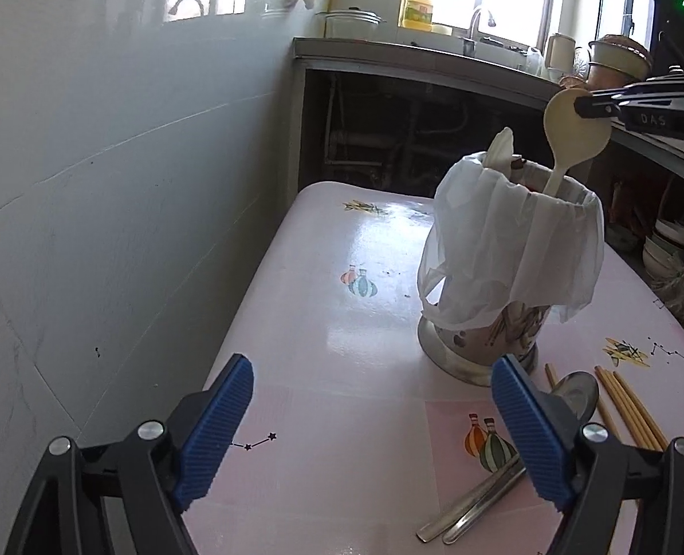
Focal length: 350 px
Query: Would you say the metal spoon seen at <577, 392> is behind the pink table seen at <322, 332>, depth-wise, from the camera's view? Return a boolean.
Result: false
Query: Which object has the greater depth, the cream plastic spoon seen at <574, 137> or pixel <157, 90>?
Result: From the camera's viewpoint, the farther of the cream plastic spoon seen at <574, 137> and pixel <157, 90> is pixel <157, 90>.
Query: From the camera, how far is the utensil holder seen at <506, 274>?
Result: The estimated depth of the utensil holder seen at <506, 274> from the camera is 7.9 inches.
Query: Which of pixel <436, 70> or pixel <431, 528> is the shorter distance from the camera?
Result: Comparing how far pixel <436, 70> and pixel <431, 528> are from the camera, the nearer is pixel <431, 528>.
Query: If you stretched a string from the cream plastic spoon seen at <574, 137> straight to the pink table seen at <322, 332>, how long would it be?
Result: A straight line from the cream plastic spoon seen at <574, 137> to the pink table seen at <322, 332> would be 10.9 inches long.
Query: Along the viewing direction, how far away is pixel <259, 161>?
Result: The depth at pixel <259, 161> is 37.6 inches.
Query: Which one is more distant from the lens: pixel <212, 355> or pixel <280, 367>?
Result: Given pixel <212, 355> and pixel <280, 367>, the farther one from the lens is pixel <212, 355>.
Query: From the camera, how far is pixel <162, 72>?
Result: As far as I can tell, pixel <162, 72> is 16.5 inches from the camera.
